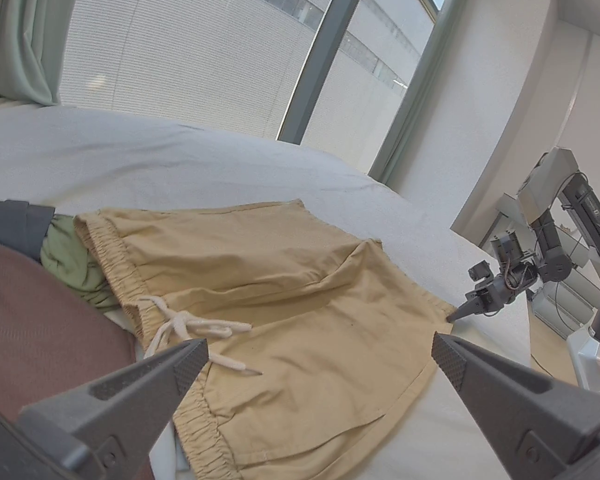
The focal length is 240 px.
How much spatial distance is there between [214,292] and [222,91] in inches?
48.27

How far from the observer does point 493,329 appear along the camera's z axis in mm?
432

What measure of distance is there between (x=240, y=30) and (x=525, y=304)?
172.8 centimetres

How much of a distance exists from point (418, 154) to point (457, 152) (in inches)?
13.53

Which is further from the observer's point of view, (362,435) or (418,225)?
(418,225)

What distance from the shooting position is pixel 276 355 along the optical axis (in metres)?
0.24

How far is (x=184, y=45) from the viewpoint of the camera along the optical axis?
838mm

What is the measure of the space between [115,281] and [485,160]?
7.403 feet

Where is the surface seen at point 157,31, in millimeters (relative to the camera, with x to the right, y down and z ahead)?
(-640, -885, 729)

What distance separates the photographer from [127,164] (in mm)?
441

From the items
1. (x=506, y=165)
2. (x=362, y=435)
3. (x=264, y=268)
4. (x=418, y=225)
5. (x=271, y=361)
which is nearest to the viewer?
(x=362, y=435)

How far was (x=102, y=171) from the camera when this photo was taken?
37.8 centimetres

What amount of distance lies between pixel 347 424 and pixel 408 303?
0.27 metres

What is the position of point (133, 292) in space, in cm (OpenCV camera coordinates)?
(-15.5, 5.0, 19.8)

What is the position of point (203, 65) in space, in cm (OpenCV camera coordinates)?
(-48.2, -83.4, 94.9)

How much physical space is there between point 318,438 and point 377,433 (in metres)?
0.06

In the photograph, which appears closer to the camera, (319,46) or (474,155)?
(319,46)

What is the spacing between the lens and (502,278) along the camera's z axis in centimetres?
35.9

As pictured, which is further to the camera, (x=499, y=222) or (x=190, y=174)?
(x=499, y=222)

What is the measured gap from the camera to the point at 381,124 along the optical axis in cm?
194.0

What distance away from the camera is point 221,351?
208mm

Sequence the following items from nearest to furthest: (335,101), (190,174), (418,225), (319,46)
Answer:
1. (190,174)
2. (418,225)
3. (319,46)
4. (335,101)

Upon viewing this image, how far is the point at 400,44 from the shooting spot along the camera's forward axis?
4.827 ft
